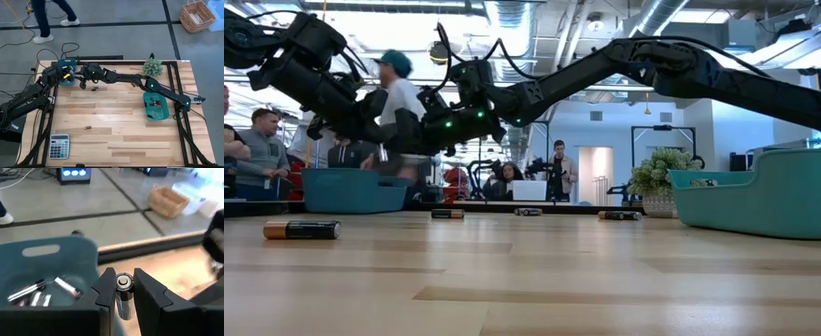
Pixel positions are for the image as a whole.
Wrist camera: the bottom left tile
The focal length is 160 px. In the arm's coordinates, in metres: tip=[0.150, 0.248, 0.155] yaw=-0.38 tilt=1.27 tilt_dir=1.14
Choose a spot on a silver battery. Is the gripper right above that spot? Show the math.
Silver battery: pixel (123, 294)
Going straight down, the gripper lands at: (125, 276)
Offset right in the image ≈ -0.002 m
Offset up in the image ≈ -0.013 m
Image right, in the arm's axes = (cos(yaw), sin(yaw)) = (cos(-0.38), sin(-0.38)) = (0.929, -0.371)
Image up, in the arm's axes = (-sin(yaw), cos(yaw)) = (0.371, 0.929)
Move = offset right · image right + offset up · image up = -0.002 · (0.929, -0.371) + (-0.013) · (0.371, 0.929) = (-0.007, -0.011) m
Target = tip + move = (0.150, 0.248) + (-0.007, -0.011) = (0.143, 0.237) m
Distance to move = √((-0.007)² + (-0.011)²) = 0.013 m
Lined up (within 0.02 m)? 0.013 < 0.02, so yes
